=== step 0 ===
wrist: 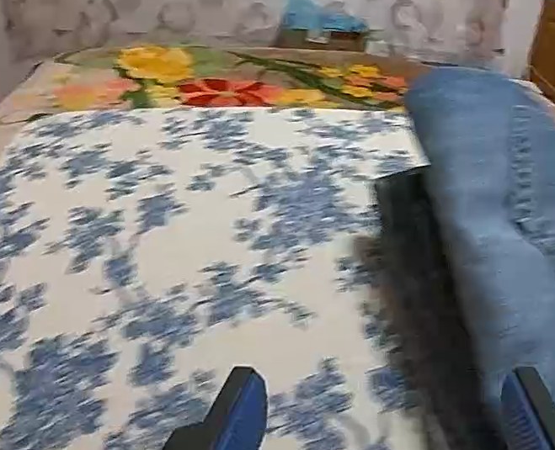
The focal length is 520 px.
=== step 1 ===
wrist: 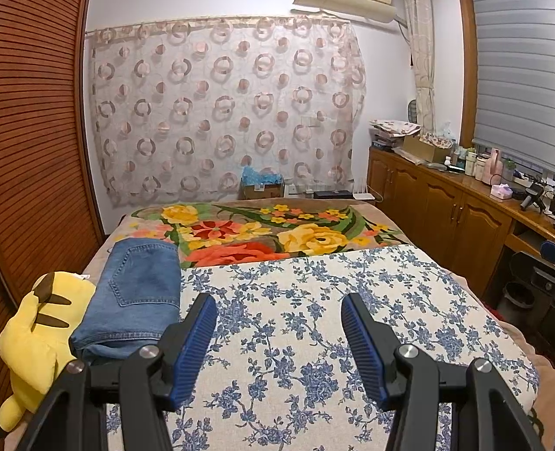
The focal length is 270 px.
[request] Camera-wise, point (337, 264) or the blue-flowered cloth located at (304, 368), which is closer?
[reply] The blue-flowered cloth located at (304, 368)
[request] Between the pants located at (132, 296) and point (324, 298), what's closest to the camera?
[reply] The pants located at (132, 296)
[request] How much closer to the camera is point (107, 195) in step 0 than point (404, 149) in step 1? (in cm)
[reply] 152.0 centimeters
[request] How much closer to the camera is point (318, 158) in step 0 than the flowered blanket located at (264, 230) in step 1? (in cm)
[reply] 89.7 centimeters
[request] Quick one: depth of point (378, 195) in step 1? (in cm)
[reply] About 226.5 centimeters
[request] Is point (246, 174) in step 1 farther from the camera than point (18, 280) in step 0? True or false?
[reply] True
